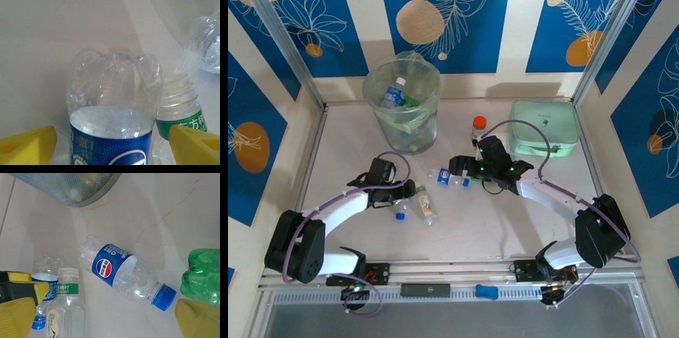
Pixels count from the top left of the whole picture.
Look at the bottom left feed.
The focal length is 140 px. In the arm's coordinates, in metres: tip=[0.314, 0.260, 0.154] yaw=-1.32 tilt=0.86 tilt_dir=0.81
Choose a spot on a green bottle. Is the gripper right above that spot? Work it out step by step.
Green bottle: pixel (204, 276)
Going straight down, the gripper lands at: (148, 297)
Error right in the picture ≈ 0.061 m
Error up in the picture ≈ 0.024 m
Picture right, in the arm's axes = (cos(yaw), sin(yaw)) = (cos(-1.32), sin(-1.32)) = (0.248, -0.969)
Picture up, in the arm's axes = (-sin(yaw), cos(yaw)) = (0.969, 0.248)
Move = error right × picture right + error up × picture up = 0.061 × (0.248, -0.969) + 0.024 × (0.969, 0.248) = (0.038, -0.053) m
Target = tip + move = (0.314, 0.260) + (0.038, -0.053) = (0.352, 0.207) m
Length of the move = √(0.038² + (-0.053)²) = 0.065 m
Lined up (within 0.02 m)? 0.065 ≥ 0.02, so no
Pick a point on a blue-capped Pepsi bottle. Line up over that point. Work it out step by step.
Blue-capped Pepsi bottle: pixel (124, 276)
Going straight down, the gripper lands at: (148, 297)
Error right in the picture ≈ -0.024 m
Error up in the picture ≈ 0.027 m
Picture right, in the arm's axes = (cos(yaw), sin(yaw)) = (cos(-1.32), sin(-1.32)) = (0.248, -0.969)
Picture up, in the arm's axes = (-sin(yaw), cos(yaw)) = (0.969, 0.248)
Move = error right × picture right + error up × picture up = -0.024 × (0.248, -0.969) + 0.027 × (0.969, 0.248) = (0.020, 0.030) m
Target = tip + move = (0.314, 0.260) + (0.020, 0.030) = (0.334, 0.290) m
Length of the move = √(0.020² + 0.030²) = 0.036 m
Lined up to begin with (within 0.02 m)? 0.036 ≥ 0.02, so no
